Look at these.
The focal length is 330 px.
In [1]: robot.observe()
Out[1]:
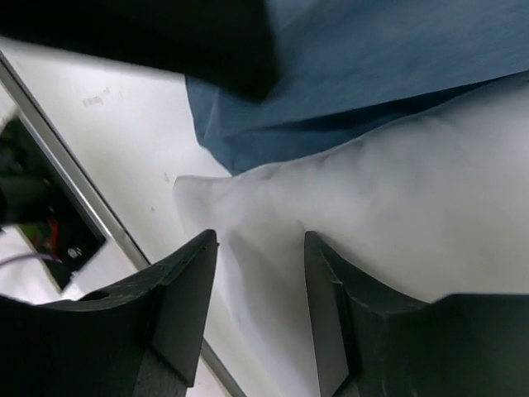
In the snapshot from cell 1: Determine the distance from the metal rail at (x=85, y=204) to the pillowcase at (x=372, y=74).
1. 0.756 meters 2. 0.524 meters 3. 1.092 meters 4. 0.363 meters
4.
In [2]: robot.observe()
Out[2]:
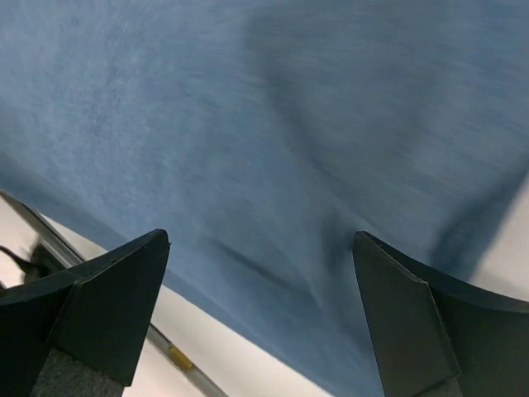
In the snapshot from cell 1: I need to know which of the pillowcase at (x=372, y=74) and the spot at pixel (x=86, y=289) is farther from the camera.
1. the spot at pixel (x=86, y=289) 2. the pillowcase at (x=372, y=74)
1.
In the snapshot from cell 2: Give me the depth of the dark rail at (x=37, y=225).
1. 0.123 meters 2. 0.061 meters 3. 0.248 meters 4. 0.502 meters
4.
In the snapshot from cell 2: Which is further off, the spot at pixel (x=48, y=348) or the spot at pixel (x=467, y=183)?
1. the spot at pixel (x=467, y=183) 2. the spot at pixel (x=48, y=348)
1.
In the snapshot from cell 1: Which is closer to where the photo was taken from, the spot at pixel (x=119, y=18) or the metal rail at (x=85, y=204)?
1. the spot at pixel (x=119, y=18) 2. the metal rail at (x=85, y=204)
1.
